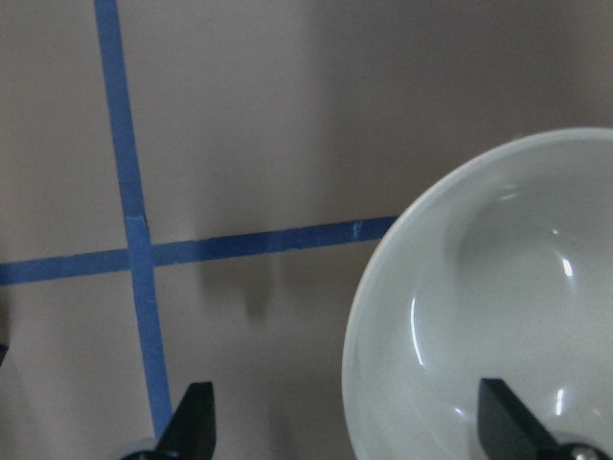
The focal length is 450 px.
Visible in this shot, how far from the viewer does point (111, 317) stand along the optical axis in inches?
7.90

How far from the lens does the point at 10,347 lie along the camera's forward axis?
0.20 m

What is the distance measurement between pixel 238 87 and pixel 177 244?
0.07 meters

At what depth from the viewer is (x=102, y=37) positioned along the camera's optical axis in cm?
18.5

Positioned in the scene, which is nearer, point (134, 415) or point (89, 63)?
point (89, 63)

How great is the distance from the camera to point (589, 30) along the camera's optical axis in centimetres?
19.5

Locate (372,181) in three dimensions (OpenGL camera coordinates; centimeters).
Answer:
(2.6, 2.1, -20.1)

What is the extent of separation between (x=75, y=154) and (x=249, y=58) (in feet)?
0.28

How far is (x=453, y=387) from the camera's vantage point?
0.20 meters

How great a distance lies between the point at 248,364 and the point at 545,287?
13.9cm

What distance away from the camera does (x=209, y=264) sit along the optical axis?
0.660 ft

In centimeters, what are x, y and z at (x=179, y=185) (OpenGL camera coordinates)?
(-5.9, 1.9, -19.6)

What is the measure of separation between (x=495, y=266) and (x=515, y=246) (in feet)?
0.04

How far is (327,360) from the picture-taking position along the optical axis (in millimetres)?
211

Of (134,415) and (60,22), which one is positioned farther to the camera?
(134,415)

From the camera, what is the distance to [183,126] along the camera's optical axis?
19.3 cm

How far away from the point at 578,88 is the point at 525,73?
0.083 feet

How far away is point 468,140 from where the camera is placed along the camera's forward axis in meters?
0.20

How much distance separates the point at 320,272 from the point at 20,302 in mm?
133

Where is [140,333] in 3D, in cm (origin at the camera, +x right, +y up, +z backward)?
(-7.9, -4.8, -20.3)
